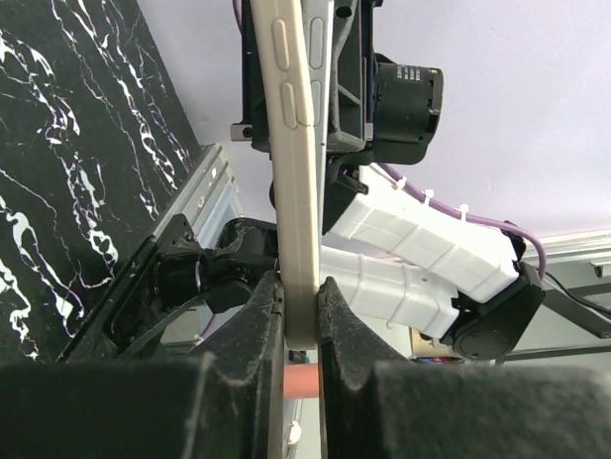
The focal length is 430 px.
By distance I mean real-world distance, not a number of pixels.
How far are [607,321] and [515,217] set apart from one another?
0.717ft

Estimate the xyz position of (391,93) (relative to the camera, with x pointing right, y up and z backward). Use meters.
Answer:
(0.063, 0.099, -0.312)

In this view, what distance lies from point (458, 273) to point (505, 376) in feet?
1.294

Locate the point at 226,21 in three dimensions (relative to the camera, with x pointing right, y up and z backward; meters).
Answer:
(-0.107, 0.280, -0.576)

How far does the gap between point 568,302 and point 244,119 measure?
0.612 m

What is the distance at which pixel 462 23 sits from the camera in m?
0.544

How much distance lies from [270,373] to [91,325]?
0.371 m

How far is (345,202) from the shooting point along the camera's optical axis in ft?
1.160

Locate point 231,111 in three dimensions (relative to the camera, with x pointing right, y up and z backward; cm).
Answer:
(-11.3, 18.0, -65.4)

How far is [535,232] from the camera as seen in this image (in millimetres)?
739

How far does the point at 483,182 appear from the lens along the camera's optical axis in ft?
2.260

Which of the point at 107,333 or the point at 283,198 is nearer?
the point at 283,198

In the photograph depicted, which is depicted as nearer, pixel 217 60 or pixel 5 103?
pixel 5 103

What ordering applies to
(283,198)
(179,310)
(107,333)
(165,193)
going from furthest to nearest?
(165,193) → (179,310) → (107,333) → (283,198)

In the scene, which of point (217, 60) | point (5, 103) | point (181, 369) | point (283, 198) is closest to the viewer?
point (181, 369)

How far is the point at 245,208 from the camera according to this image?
773mm

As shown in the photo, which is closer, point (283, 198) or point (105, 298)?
point (283, 198)

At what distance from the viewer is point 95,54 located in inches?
17.52

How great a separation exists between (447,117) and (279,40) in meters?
0.581

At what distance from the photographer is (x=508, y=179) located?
681 mm

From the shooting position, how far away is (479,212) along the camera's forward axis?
0.725m

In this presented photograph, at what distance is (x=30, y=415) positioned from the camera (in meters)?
0.031

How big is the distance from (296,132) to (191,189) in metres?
0.520
